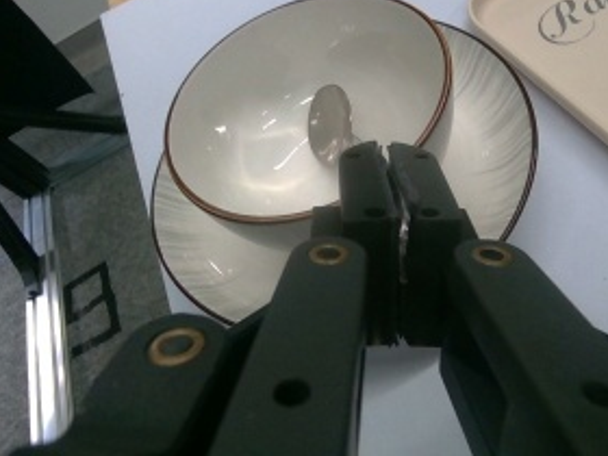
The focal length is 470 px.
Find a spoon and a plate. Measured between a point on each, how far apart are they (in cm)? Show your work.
Spoon: at (331, 122), depth ~ 21.3 cm
Plate: at (483, 131), depth ~ 22.0 cm
Gap across the image ~ 7.1 cm
Depth gap = 22.0 - 21.3 = 0.7 cm
Total distance = sqrt(gap across the image**2 + depth gap**2) = sqrt(7.1**2 + 0.7**2) = 7.1 cm
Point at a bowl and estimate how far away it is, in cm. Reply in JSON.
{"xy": [250, 98], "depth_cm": 21.8}
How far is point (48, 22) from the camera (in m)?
1.591
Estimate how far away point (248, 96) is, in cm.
21.7
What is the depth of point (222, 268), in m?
0.208
